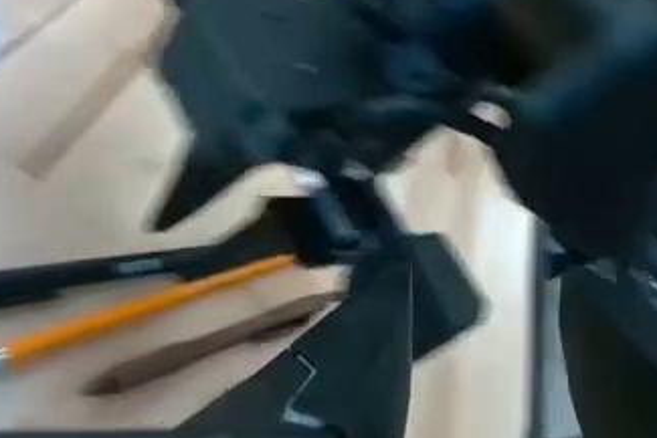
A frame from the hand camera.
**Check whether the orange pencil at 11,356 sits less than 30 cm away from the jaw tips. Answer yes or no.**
yes

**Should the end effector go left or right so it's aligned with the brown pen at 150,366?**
left

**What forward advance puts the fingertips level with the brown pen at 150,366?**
approx. 4.8 in

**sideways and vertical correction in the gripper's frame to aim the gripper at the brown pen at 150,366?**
left by 4.7 in / down by 4.0 in

